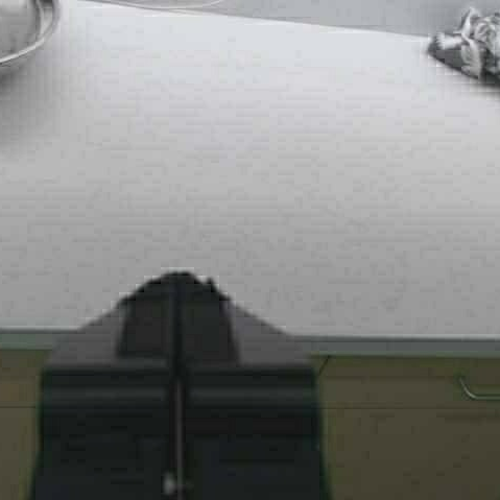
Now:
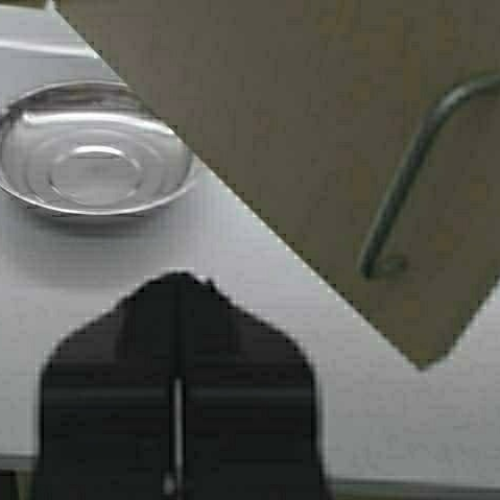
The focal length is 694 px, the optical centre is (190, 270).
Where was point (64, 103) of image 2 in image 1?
out of view
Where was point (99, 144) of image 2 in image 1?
out of view
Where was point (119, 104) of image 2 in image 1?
out of view
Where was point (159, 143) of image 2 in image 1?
[4, 6]
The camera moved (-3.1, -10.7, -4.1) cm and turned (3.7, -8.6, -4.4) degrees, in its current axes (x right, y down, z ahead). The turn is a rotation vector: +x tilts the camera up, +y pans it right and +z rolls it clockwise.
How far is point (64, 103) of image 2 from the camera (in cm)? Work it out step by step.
In image 1: out of view, so can't triangulate
Depth by eye ≈ 93.1 cm
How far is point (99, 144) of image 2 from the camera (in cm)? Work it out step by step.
In image 1: out of view, so can't triangulate
Depth by eye ≈ 92.4 cm
